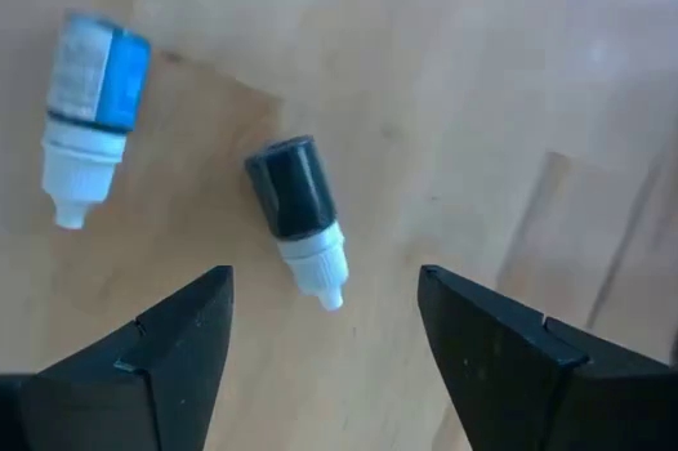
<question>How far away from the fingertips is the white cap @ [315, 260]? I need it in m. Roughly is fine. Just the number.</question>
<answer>0.01</answer>
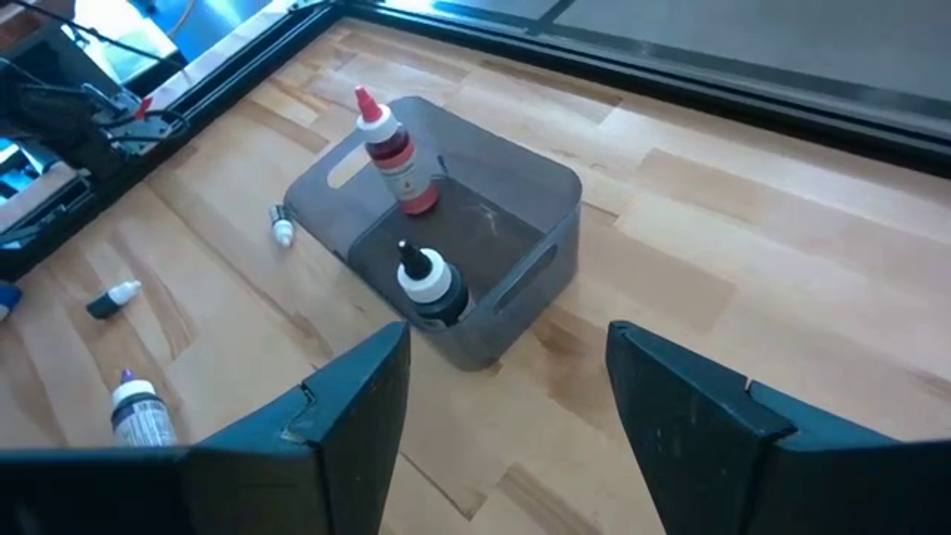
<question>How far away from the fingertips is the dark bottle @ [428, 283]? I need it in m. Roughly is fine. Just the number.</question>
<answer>0.16</answer>
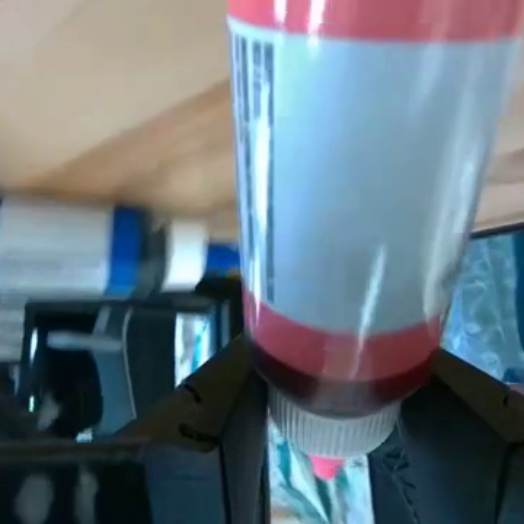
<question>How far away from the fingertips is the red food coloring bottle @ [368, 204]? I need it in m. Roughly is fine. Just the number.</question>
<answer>0.06</answer>
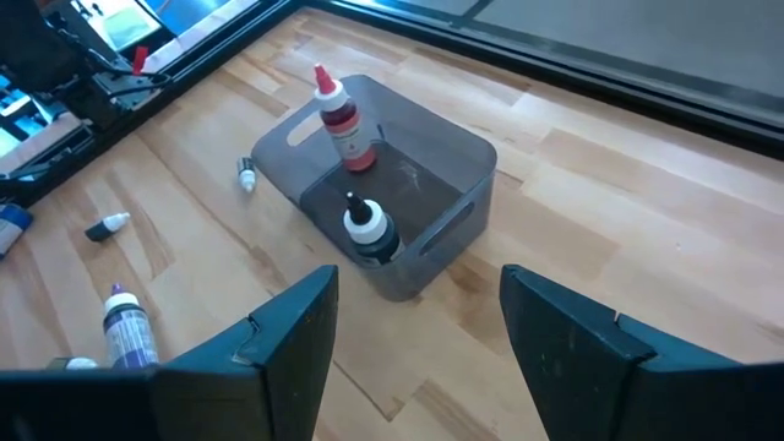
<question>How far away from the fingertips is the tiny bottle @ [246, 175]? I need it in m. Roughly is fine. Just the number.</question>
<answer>0.39</answer>
